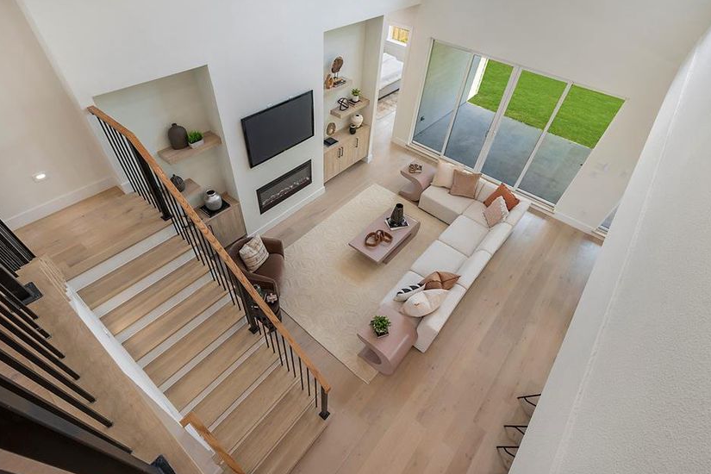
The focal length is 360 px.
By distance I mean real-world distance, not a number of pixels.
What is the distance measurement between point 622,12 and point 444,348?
4732 millimetres

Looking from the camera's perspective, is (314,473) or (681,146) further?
(314,473)

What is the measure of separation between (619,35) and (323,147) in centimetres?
427

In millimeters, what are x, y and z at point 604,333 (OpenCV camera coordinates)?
(959, 370, 1365)

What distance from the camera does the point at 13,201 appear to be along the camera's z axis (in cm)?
335

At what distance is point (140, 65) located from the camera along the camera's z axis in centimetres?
319

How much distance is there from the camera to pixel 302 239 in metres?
5.72

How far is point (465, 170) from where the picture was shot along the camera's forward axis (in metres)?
6.44

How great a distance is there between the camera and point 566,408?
1.32 metres

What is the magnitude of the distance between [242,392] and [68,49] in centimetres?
308

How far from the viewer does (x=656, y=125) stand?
3.74 metres

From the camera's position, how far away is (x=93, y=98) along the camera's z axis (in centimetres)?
316

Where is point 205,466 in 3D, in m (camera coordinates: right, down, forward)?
(-1.34, 2.05, 3.17)

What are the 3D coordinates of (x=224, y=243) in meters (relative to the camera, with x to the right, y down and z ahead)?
(-1.90, 0.10, 5.21)

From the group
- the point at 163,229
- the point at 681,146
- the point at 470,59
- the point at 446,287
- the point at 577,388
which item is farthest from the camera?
the point at 470,59

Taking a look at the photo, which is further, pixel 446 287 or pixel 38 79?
pixel 446 287

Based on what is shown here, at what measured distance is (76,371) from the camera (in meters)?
1.90

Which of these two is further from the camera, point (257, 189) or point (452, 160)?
point (452, 160)

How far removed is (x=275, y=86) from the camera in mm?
4441

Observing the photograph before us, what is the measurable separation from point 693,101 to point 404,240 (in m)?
3.77

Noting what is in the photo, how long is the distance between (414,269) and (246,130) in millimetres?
2856

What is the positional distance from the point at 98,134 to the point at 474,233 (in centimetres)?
478

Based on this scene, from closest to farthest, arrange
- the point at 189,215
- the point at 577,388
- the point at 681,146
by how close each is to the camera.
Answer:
1. the point at 577,388
2. the point at 681,146
3. the point at 189,215
